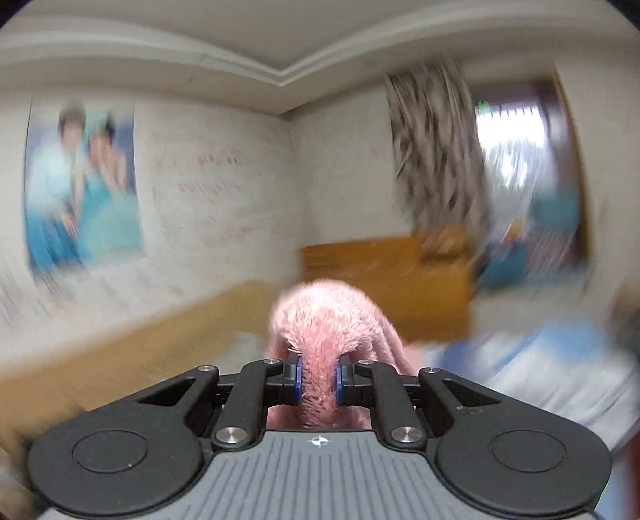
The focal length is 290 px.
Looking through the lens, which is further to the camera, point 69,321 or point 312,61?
point 312,61

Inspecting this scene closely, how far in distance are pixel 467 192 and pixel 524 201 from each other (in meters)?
0.511

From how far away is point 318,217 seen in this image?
9.224 ft

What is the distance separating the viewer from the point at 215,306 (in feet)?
6.006

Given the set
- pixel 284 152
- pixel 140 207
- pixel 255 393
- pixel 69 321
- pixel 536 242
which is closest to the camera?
pixel 255 393

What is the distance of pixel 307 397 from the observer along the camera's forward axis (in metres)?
0.107

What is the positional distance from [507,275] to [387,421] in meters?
2.513

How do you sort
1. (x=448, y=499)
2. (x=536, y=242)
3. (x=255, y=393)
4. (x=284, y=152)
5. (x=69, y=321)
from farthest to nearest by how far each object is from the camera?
(x=284, y=152)
(x=536, y=242)
(x=69, y=321)
(x=255, y=393)
(x=448, y=499)

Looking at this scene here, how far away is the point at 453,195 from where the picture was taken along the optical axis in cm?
209.5

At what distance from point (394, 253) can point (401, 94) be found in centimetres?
136.0

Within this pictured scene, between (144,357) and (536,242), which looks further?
(536,242)

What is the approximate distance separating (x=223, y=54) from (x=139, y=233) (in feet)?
3.994

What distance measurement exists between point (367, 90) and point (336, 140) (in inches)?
21.69

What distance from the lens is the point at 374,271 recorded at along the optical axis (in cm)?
250.1

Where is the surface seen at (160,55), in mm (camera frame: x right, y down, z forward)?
(-880, -1224, 1085)

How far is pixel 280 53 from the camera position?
1.599 meters

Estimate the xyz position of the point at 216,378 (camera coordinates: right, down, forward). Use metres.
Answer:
(-0.032, 0.032, 0.084)

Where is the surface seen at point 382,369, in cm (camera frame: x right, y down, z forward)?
(2.1, 3.1, 9.2)

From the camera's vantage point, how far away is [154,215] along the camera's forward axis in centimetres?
153.7

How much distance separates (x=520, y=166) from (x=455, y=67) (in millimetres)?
937

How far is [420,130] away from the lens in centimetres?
202.1

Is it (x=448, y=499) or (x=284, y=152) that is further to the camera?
(x=284, y=152)

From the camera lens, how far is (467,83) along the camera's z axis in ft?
5.684
